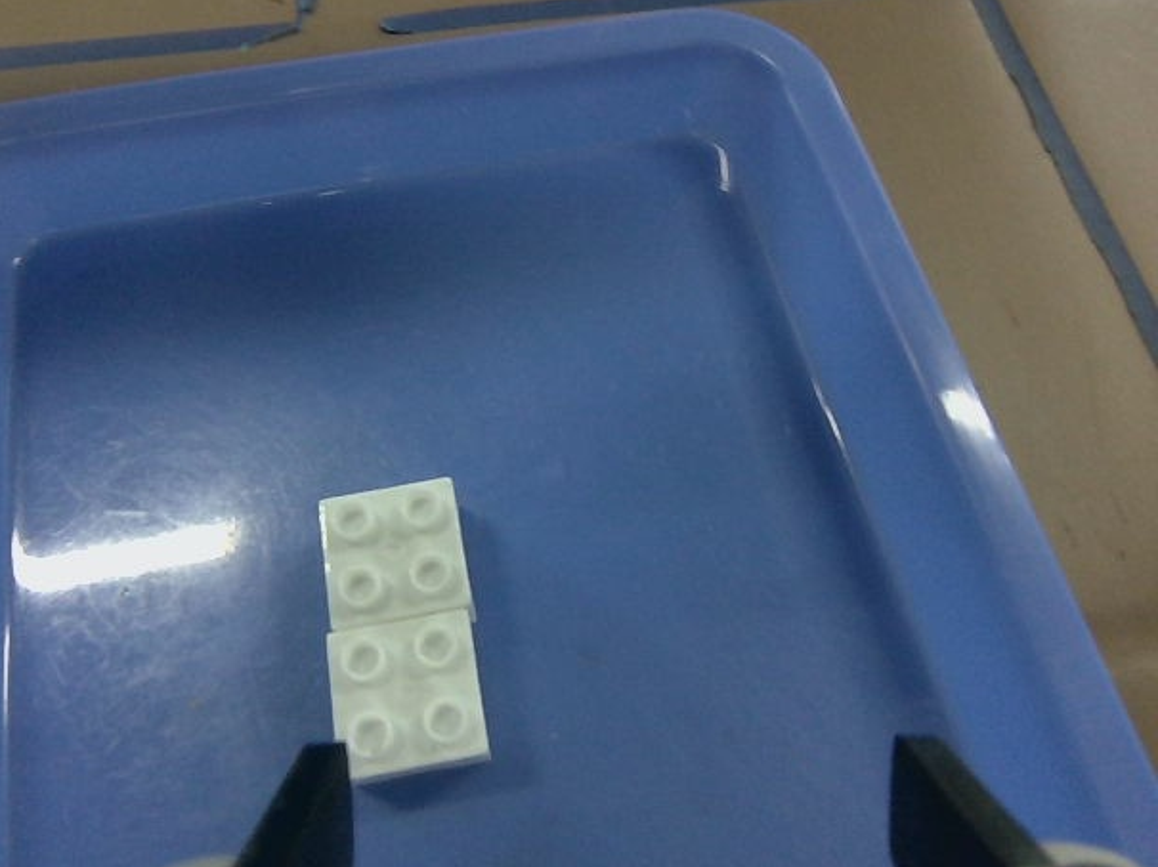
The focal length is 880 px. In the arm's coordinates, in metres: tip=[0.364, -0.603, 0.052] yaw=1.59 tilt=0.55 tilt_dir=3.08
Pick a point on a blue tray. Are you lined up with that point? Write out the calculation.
Blue tray: pixel (587, 272)
Where the gripper would land: (595, 787)
Gap right in the picture ≈ 0.003 m
Gap up in the picture ≈ 0.142 m
Picture right, in the arm's axes = (cos(yaw), sin(yaw)) = (cos(1.59), sin(1.59)) = (-0.019, 1.000)
Picture up, in the arm's axes = (-sin(yaw), cos(yaw)) = (-1.000, -0.019)
Move = gap right × picture right + gap up × picture up = 0.003 × (-0.019, 1.000) + 0.142 × (-1.000, -0.019) = (-0.142, 0.000) m
New position = tip + move = (0.364, -0.603) + (-0.142, 0.000) = (0.222, -0.603) m
Length of the move = √((-0.142)² + 0.000²) = 0.142 m
Lined up (within 0.02 m)? 0.142 ≥ 0.02, so no
